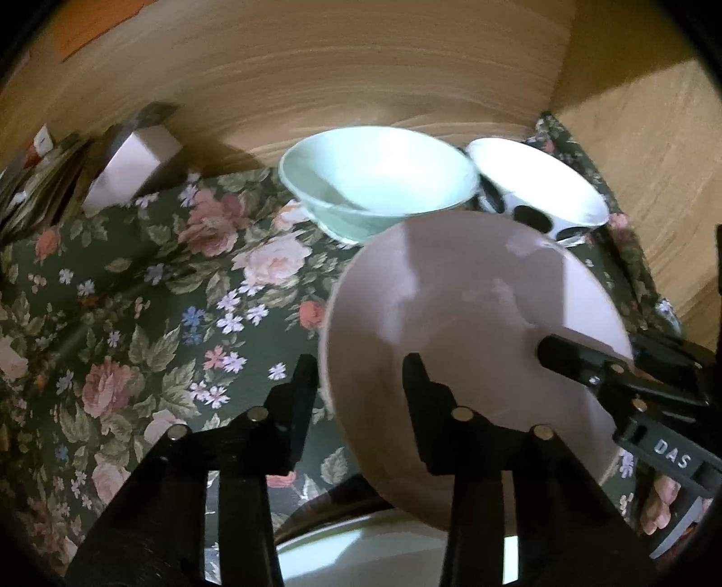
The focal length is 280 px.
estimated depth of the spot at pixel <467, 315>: 153mm
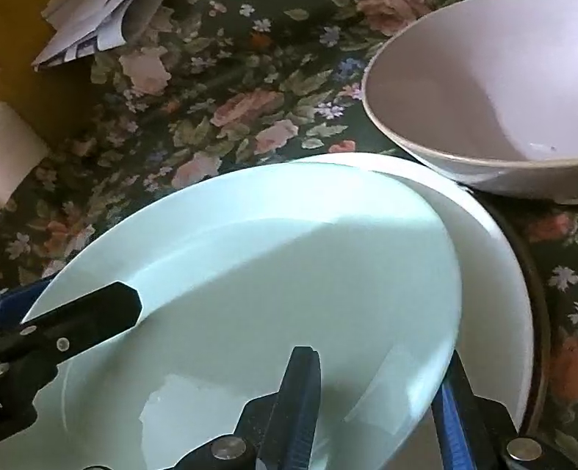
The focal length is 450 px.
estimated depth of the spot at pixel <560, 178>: 122mm
